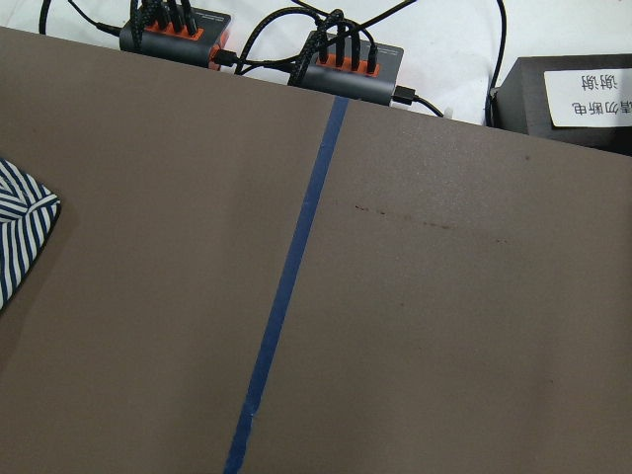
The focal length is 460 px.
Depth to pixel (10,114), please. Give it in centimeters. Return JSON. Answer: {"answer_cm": 34.5}
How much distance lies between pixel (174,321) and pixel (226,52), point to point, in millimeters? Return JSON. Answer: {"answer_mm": 268}
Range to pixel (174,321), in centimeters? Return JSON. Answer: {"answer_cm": 30.2}
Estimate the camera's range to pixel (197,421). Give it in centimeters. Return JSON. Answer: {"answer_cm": 28.7}
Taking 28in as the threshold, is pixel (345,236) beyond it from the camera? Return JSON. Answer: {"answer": false}
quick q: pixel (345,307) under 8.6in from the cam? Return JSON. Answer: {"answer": false}
